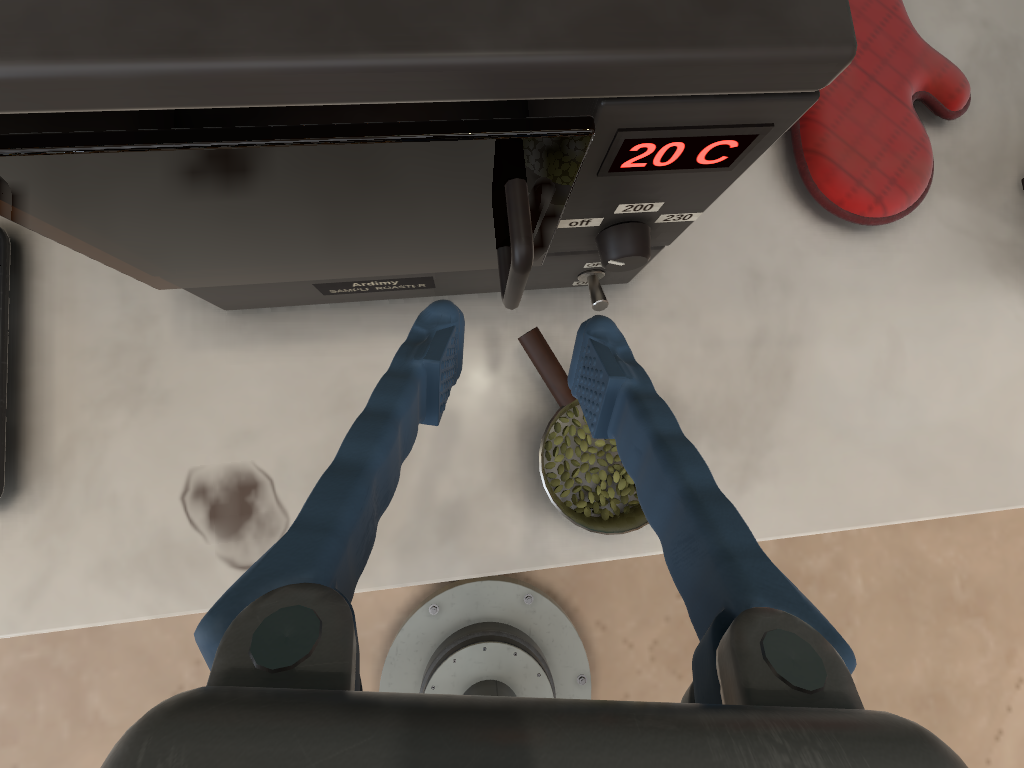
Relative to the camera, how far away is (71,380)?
1.138ft

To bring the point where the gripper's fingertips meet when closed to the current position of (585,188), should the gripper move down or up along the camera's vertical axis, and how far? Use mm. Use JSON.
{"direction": "up", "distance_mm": 85}

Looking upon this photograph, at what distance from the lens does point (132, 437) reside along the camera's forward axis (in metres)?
0.346

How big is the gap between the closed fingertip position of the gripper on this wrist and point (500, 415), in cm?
20.0

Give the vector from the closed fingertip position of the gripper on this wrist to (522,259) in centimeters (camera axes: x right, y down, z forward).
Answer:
(0.2, -4.0, 1.8)

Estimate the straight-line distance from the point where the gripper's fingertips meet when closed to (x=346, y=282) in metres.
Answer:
0.198

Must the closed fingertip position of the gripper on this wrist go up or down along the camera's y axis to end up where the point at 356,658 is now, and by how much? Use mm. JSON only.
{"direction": "down", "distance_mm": 59}

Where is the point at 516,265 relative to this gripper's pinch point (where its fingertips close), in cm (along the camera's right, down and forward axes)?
(0.0, -3.8, 2.1)

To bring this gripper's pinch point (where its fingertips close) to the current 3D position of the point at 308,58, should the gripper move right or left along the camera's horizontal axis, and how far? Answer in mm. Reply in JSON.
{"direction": "left", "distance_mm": 66}

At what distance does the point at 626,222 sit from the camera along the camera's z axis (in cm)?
26.6

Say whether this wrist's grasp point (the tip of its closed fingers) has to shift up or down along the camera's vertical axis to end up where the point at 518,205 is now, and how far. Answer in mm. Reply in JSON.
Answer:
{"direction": "up", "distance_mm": 63}

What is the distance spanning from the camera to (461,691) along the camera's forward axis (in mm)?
1049

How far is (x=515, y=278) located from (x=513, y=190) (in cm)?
3.8

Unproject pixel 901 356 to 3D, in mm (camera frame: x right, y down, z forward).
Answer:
(354, -25, 409)

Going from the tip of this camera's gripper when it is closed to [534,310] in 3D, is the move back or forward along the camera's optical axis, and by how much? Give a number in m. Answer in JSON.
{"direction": "forward", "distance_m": 0.209}

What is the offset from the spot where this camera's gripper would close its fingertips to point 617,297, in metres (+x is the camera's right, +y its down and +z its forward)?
(0.090, -0.061, 0.216)

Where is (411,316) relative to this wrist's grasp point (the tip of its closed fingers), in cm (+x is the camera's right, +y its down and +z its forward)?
(-8.6, -4.2, 19.9)

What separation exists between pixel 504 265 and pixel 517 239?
0.071 m

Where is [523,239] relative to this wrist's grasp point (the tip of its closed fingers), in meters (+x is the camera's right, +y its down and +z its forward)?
(0.002, -0.047, 0.015)

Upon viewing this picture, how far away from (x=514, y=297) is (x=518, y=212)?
2.01 inches
